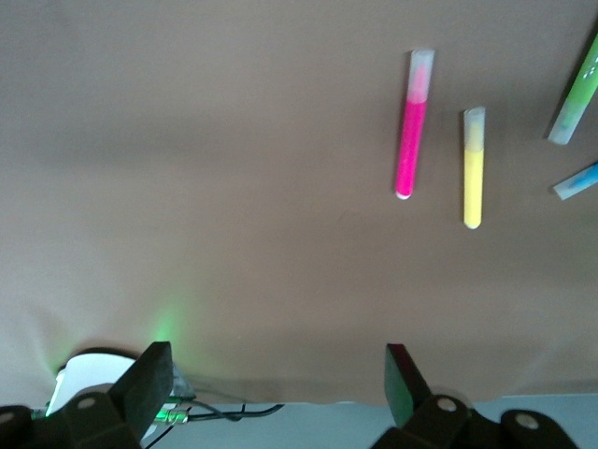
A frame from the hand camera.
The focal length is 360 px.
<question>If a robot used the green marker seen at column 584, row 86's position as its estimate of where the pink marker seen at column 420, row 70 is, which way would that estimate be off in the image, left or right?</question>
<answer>right</answer>
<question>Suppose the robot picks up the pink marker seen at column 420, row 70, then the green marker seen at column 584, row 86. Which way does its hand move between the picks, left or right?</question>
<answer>right</answer>
